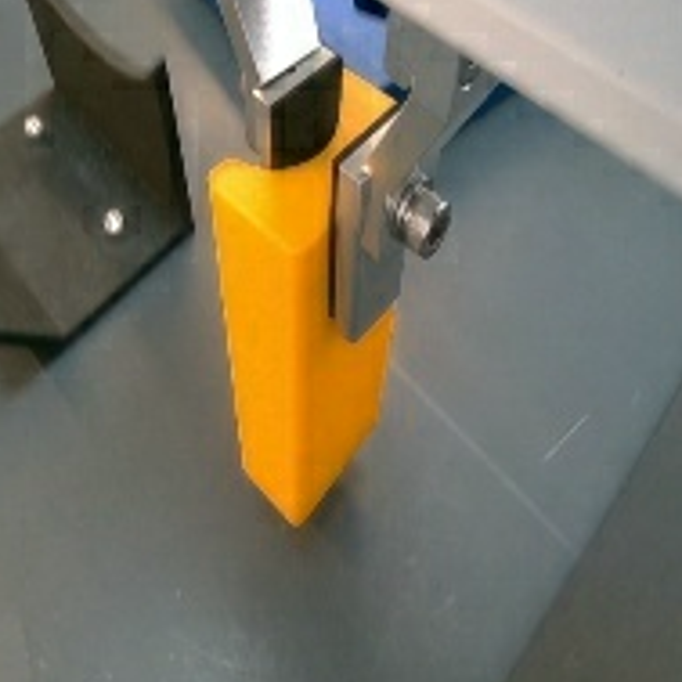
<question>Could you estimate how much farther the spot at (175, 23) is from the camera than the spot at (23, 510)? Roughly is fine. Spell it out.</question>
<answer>Fourteen centimetres</answer>
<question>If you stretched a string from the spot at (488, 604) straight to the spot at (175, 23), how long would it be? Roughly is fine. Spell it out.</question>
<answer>Thirty-two centimetres</answer>
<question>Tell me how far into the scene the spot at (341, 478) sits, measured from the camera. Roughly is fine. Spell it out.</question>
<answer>Twenty-three centimetres</answer>
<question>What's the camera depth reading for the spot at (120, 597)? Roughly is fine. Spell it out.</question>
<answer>Twenty-one centimetres</answer>
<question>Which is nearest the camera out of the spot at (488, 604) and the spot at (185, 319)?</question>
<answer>The spot at (488, 604)</answer>
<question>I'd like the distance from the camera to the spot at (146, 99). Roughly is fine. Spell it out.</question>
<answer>Twenty-four centimetres</answer>
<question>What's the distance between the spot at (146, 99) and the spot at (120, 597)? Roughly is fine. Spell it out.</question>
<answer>Sixteen centimetres</answer>
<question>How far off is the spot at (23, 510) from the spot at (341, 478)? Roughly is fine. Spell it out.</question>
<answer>Thirteen centimetres</answer>
